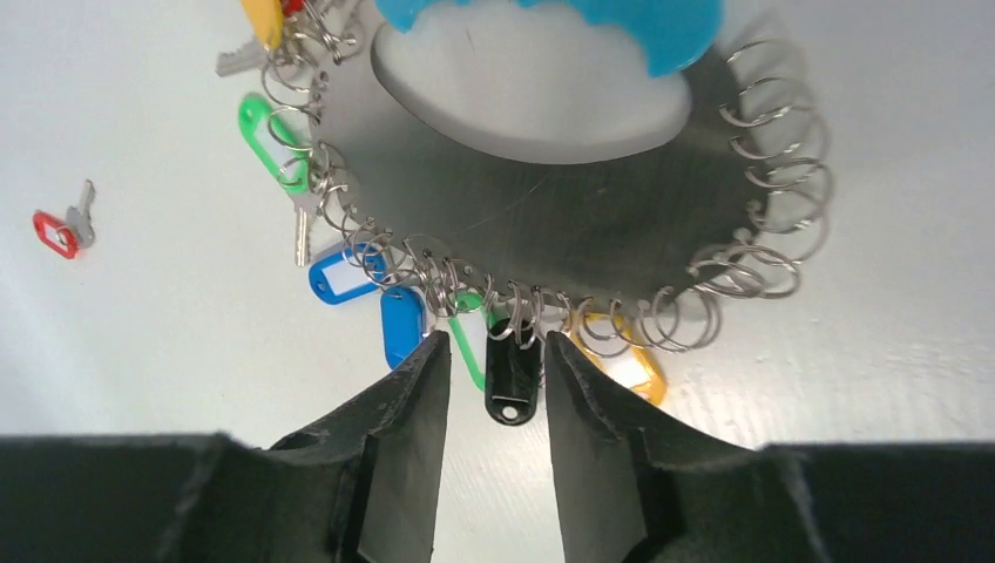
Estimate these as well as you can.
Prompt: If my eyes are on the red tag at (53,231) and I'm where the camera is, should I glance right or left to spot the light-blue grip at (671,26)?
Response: right

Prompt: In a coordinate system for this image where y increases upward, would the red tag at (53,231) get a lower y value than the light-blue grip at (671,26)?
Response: yes

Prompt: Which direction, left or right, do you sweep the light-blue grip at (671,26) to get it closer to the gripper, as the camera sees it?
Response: left

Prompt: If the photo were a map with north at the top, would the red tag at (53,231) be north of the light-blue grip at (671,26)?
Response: no

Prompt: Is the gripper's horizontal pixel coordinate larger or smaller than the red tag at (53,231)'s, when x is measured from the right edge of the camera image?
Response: smaller

